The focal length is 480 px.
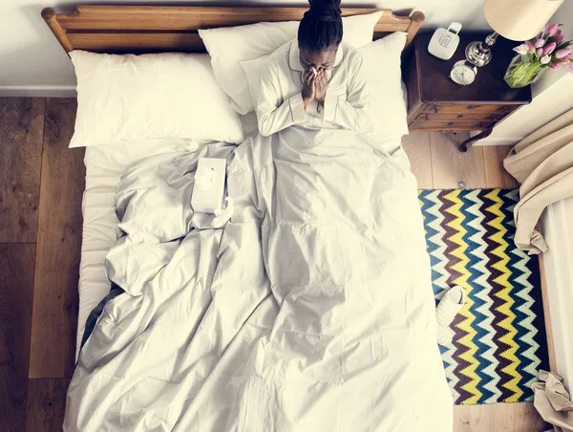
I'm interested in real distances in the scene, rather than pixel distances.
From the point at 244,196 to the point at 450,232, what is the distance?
1025mm

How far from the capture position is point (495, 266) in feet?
6.97

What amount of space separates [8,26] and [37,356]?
48.7 inches

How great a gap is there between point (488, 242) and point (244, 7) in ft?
4.67

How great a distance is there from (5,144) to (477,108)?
197 cm

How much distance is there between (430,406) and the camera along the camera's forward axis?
1421mm

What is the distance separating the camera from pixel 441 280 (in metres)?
2.09

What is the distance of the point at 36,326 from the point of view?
75.8 inches

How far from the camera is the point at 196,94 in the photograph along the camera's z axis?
1666mm

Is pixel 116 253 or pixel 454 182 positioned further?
pixel 454 182

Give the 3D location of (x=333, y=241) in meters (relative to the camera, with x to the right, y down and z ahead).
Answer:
(0.15, 0.08, 1.50)

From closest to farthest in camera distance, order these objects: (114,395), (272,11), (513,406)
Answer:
(114,395)
(272,11)
(513,406)

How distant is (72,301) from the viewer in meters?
1.95

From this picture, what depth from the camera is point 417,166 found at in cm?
220

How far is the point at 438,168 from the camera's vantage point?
221cm

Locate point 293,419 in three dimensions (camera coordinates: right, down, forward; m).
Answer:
(0.02, 0.55, 1.32)

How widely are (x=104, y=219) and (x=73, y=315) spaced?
1.70ft

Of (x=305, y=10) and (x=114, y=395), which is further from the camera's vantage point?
(x=305, y=10)

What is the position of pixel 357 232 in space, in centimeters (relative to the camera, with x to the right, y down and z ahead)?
(23, 5, 154)

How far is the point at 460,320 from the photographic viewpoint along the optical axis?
6.77 feet

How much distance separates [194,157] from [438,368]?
3.50 feet

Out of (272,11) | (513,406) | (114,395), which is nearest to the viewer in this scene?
(114,395)
